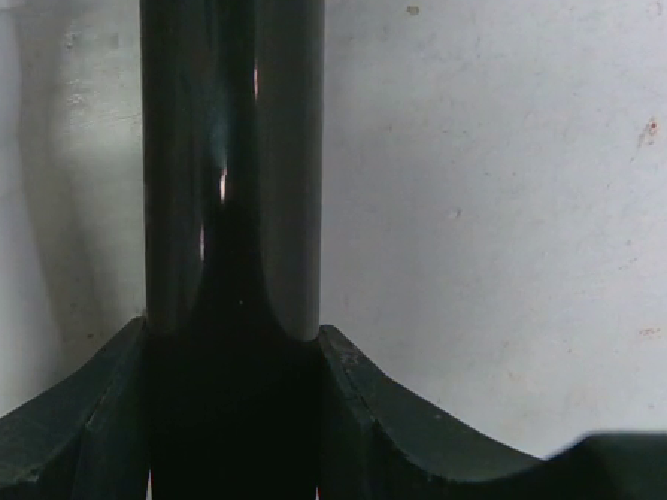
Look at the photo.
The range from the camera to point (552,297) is 168 mm.
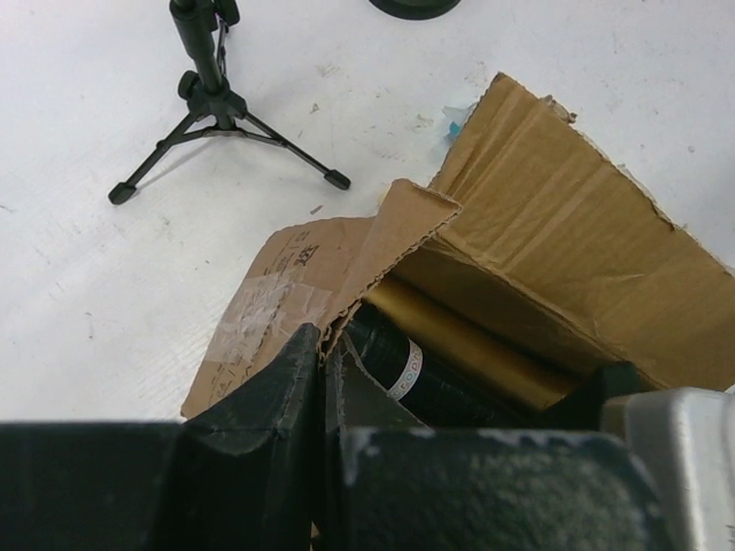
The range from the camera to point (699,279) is 248 mm.
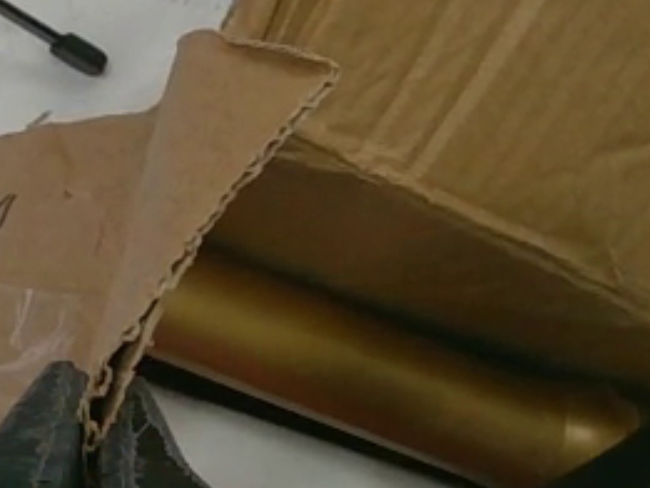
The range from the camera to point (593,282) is 255 mm.
